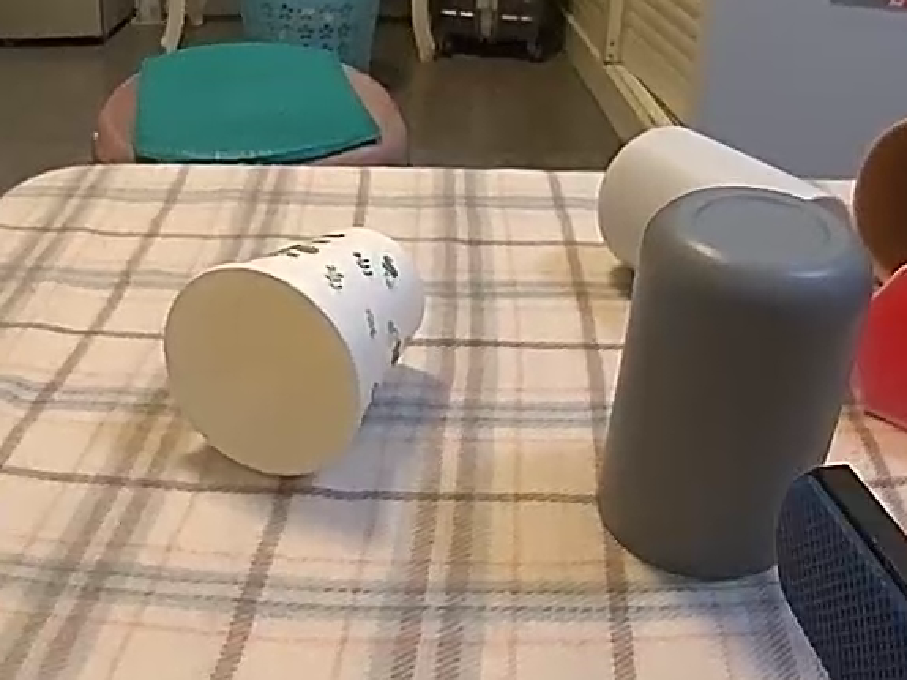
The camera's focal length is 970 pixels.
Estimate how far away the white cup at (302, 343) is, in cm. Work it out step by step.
Actual size ≈ 6.7 cm
Edge pixels: (193, 278), (376, 387)
Size in the image = √((376 - 193)² + (387 - 278)²) = 213 px
Distance from the camera = focal length · actual size / size in the image = 970 · 6.7 / 213 = 30.5 cm
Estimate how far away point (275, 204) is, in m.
0.505
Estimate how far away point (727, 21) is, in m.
1.430
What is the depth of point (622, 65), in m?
2.181
